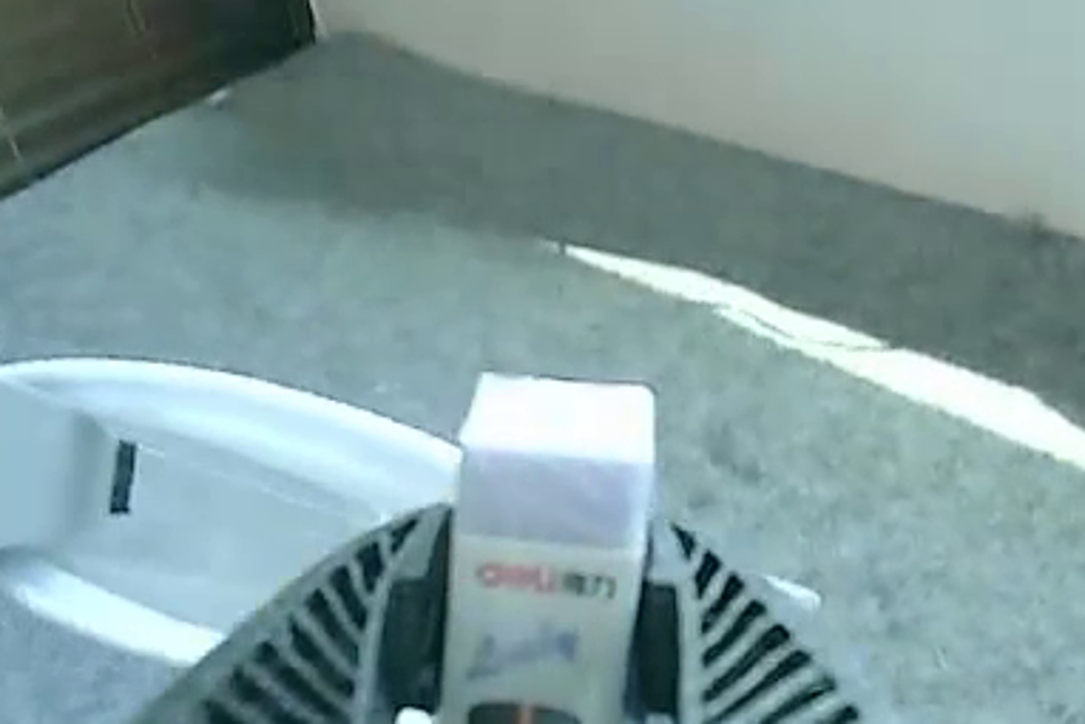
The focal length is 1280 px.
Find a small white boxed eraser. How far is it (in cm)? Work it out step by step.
Position in the image: (558, 452)
Endpoints: (465, 454), (655, 469)
Size in pixels = sqrt((655 - 465)**2 + (469 - 454)**2) = 191 px
Physical size ~ 1.7 cm
Distance = focal length * physical size / size in pixels = 1280 * 1.7 / 191 = 11.4 cm
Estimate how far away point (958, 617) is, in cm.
36.2
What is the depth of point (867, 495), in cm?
40.7
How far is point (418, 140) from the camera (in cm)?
64.4
